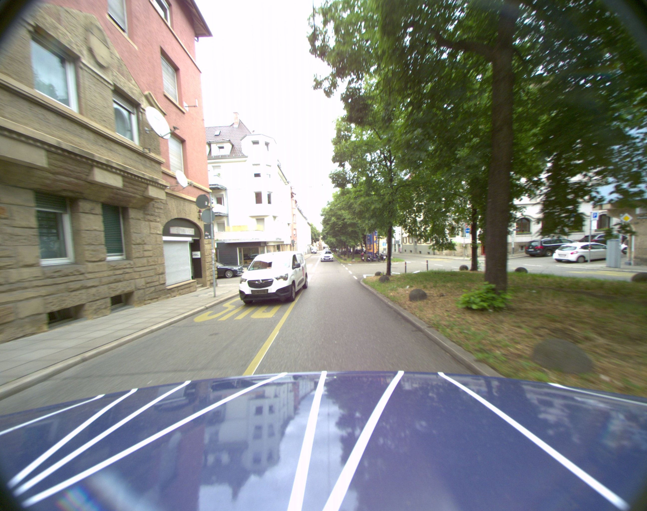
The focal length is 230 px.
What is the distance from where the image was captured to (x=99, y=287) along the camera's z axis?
6.40 m

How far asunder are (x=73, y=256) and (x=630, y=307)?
42.9ft

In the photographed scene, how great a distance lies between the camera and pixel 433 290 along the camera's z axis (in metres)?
8.17

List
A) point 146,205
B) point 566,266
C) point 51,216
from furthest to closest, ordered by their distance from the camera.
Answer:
point 566,266
point 146,205
point 51,216

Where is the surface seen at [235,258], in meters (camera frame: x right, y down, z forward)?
(-10.08, 0.04, 25.70)

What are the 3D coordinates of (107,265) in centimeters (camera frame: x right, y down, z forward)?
(-671, 21, 703)

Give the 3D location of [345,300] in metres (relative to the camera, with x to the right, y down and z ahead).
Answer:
(0.77, 1.55, 8.27)

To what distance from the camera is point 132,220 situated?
7.60 metres

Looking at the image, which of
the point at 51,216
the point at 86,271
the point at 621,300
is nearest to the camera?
the point at 621,300

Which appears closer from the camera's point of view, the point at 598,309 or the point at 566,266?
the point at 598,309

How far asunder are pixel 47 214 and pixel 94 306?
2510mm

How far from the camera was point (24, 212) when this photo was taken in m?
4.86

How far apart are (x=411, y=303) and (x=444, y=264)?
17195 mm

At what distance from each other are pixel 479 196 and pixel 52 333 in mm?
11670

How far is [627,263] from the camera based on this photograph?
14.3 metres

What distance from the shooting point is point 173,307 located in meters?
8.07

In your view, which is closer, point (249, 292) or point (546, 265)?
point (249, 292)

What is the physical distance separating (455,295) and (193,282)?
1216cm

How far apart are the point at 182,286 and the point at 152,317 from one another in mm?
3607

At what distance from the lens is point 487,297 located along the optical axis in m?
4.53

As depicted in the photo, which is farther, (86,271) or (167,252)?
(167,252)

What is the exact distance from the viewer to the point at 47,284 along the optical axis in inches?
205

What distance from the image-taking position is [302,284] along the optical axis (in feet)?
31.8
